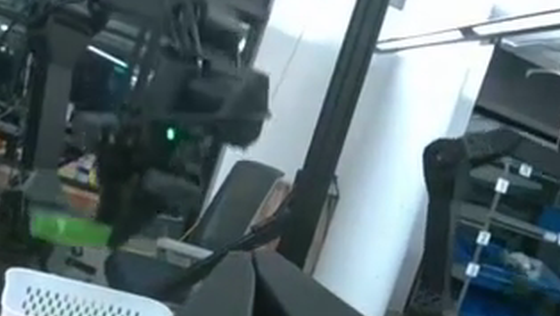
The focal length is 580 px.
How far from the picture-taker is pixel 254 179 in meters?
2.375

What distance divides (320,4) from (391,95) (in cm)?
89.5

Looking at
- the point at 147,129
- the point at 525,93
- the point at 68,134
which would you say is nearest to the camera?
the point at 147,129

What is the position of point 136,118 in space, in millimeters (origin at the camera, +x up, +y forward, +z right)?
(40, 582, -148)

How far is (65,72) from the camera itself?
0.722 metres

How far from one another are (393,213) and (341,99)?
3.637 m

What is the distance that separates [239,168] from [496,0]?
2.201m

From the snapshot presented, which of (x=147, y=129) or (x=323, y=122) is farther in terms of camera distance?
(x=323, y=122)

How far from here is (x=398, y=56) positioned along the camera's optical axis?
4.452 metres

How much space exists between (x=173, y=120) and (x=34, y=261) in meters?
0.303

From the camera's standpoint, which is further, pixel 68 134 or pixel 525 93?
pixel 525 93

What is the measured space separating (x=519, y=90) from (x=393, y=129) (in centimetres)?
126.0

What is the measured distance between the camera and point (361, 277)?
4.345m

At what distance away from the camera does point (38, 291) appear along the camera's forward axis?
0.643 m

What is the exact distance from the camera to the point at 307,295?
84 millimetres

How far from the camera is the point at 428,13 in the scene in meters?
4.089

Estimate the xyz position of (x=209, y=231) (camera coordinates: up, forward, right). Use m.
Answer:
(-0.309, 2.418, -0.303)

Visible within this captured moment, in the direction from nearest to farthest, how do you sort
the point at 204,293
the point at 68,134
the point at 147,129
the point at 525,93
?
1. the point at 204,293
2. the point at 147,129
3. the point at 68,134
4. the point at 525,93

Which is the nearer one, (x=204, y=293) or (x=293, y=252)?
(x=204, y=293)

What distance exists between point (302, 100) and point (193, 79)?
3966 mm

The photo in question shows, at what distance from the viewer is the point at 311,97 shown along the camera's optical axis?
4.526 m

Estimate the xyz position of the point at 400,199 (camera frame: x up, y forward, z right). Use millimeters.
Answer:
(-301, 4334, 853)

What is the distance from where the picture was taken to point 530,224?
4.525 m
